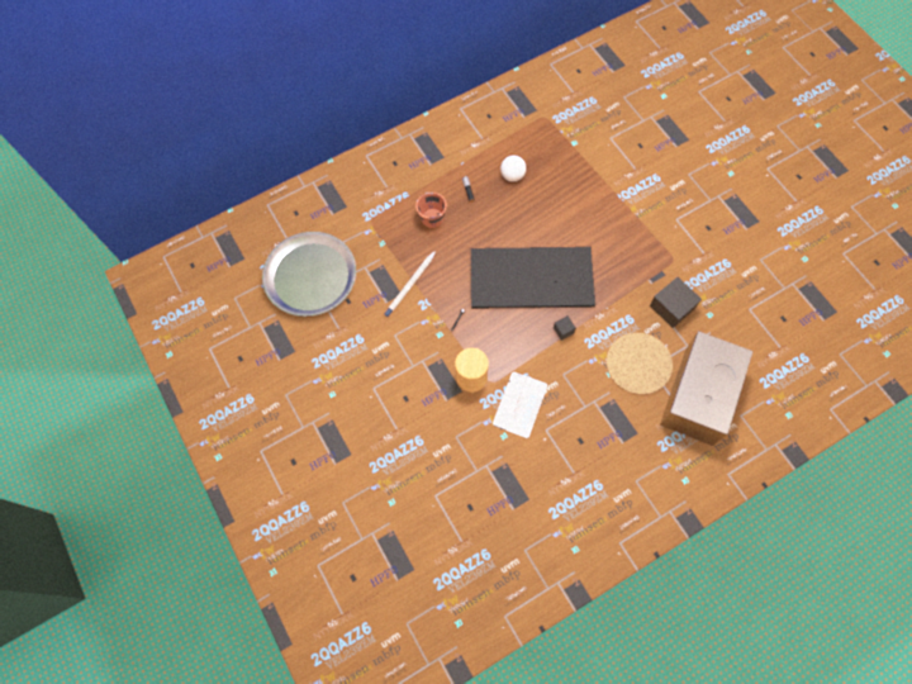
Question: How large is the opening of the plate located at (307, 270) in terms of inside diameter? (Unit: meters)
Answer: roughly 0.142 m

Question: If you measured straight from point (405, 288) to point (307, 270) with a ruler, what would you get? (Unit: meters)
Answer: roughly 0.160 m

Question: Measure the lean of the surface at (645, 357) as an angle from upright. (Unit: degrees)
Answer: roughly 90 degrees

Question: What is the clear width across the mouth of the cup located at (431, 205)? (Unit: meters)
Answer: roughly 0.044 m

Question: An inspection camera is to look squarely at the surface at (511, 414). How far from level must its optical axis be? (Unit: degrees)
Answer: roughly 90 degrees

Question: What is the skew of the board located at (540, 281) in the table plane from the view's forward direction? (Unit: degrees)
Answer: roughly 87 degrees

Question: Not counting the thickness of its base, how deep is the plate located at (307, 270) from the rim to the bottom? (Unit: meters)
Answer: roughly 0.012 m

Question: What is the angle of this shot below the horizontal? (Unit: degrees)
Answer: roughly 68 degrees

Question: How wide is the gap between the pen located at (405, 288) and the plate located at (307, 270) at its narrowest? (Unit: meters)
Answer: roughly 0.062 m

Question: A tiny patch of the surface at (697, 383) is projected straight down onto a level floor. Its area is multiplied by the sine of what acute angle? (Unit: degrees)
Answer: roughly 90 degrees

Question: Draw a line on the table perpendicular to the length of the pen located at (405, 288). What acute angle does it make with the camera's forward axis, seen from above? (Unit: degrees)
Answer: roughly 56 degrees

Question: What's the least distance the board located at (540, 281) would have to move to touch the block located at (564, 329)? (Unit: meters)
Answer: roughly 0.022 m

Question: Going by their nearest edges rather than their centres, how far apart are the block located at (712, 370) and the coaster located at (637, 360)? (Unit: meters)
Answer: roughly 0.008 m

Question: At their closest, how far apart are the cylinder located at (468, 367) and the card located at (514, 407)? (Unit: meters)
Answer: roughly 0.030 m

